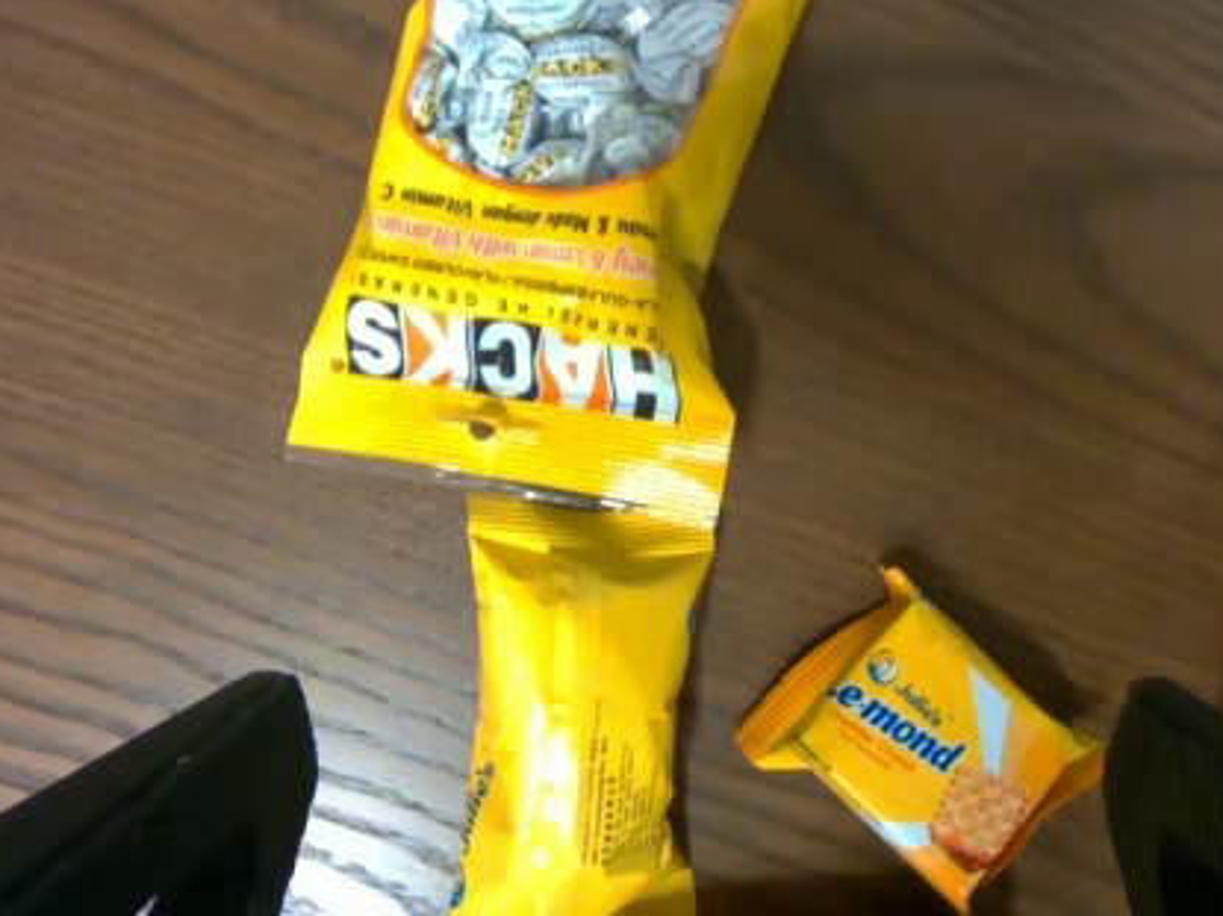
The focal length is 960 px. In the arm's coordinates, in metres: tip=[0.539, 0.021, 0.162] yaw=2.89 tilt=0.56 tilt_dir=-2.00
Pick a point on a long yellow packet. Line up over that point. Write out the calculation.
Long yellow packet: pixel (587, 575)
Spot straight below the gripper: (634, 576)
Gap right in the image ≈ -0.011 m
Gap up in the image ≈ 0.000 m
Image right, in the arm's axes = (cos(yaw), sin(yaw)) = (cos(2.89), sin(2.89)) = (-0.969, 0.249)
Image up, in the arm's axes = (-sin(yaw), cos(yaw)) = (-0.249, -0.969)
Move = gap right · image right + gap up · image up = -0.011 · (-0.969, 0.249) + 0.000 · (-0.249, -0.969) = (0.011, -0.003) m
Goal = tip + move = (0.539, 0.021) + (0.011, -0.003) = (0.550, 0.018) m
Length of the move = √(0.011² + (-0.003)²) = 0.011 m
Lined up already (within 0.02 m)? 0.011 < 0.02, so yes
